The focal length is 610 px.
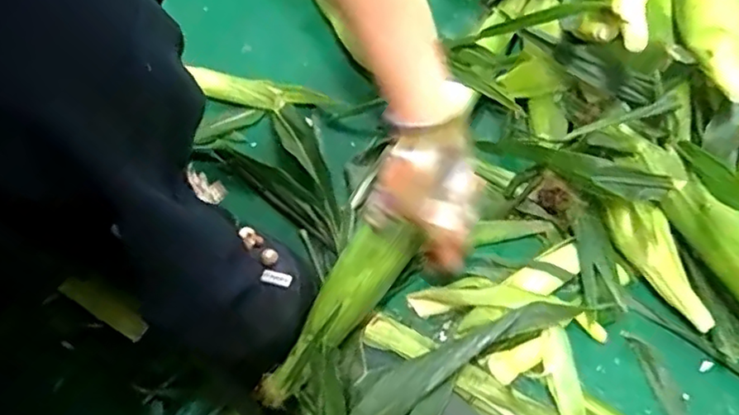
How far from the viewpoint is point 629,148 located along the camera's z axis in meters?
0.562

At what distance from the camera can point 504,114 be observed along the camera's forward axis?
680 mm

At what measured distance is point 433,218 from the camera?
464 millimetres

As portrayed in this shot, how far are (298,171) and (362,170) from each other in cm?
6.7

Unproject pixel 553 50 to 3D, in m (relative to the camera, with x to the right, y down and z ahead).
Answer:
(0.188, -0.160, 0.611)

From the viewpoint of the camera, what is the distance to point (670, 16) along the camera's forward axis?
1.911 ft

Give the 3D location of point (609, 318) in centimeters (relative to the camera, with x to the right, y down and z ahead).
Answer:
(21.8, 10.1, 54.8)

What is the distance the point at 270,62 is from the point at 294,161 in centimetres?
17.6

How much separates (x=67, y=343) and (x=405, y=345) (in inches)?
11.65

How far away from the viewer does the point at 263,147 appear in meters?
0.653

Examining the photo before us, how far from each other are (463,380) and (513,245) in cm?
14.5

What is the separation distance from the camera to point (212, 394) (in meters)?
0.521

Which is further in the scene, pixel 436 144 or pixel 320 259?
pixel 320 259

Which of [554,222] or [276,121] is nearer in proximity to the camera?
[554,222]

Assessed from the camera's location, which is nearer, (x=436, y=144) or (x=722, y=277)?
(x=436, y=144)

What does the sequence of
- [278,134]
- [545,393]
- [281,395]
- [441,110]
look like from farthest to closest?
[278,134], [545,393], [281,395], [441,110]

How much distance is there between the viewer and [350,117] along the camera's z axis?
2.216 ft

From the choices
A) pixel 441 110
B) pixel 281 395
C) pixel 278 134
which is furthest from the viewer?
pixel 278 134

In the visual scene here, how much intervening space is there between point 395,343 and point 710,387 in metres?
0.280

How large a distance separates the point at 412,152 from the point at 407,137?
1.1 cm

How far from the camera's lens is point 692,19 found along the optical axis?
56.3cm

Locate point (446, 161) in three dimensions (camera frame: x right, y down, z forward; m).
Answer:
(0.058, -0.035, 0.453)

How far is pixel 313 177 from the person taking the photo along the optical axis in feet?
2.036
